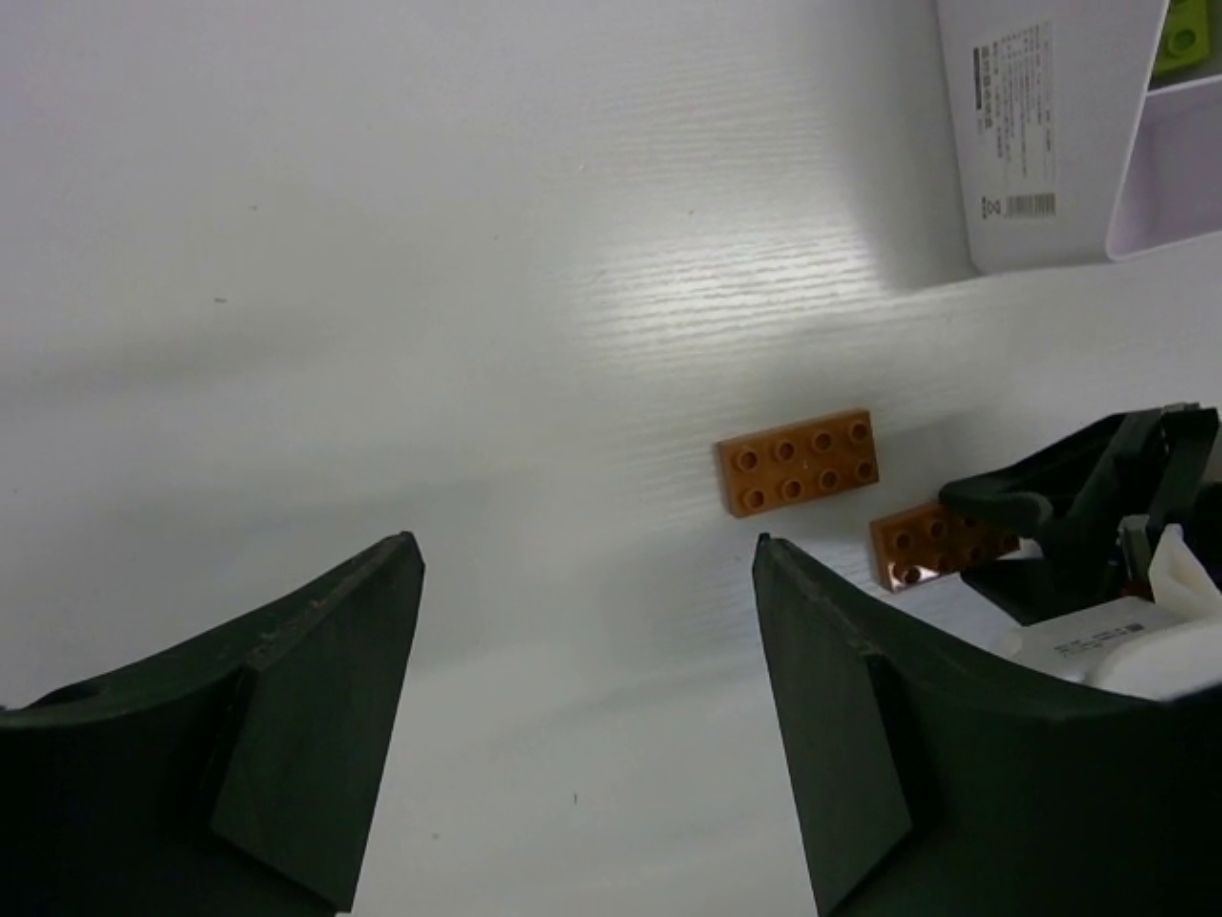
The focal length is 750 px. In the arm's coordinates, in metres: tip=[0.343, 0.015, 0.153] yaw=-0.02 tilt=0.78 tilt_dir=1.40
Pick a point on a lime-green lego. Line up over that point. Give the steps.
Lime-green lego: at (1177, 37)
Going straight down, the gripper lands at: (543, 470)
Gap right in the picture ≈ 0.236 m
Gap up in the picture ≈ 0.161 m
Picture right, in the arm's axes = (cos(yaw), sin(yaw)) = (cos(-0.02), sin(-0.02)) = (1.000, -0.020)
Picture up, in the arm's axes = (-sin(yaw), cos(yaw)) = (0.020, 1.000)
Move = gap right × picture right + gap up × picture up = 0.236 × (1.000, -0.020) + 0.161 × (0.020, 1.000) = (0.239, 0.156) m
New position = tip + move = (0.343, 0.015) + (0.239, 0.156) = (0.582, 0.171) m
Length of the move = √(0.239² + 0.156²) = 0.285 m
Lined up already (within 0.02 m)? 0.285 ≥ 0.02, so no
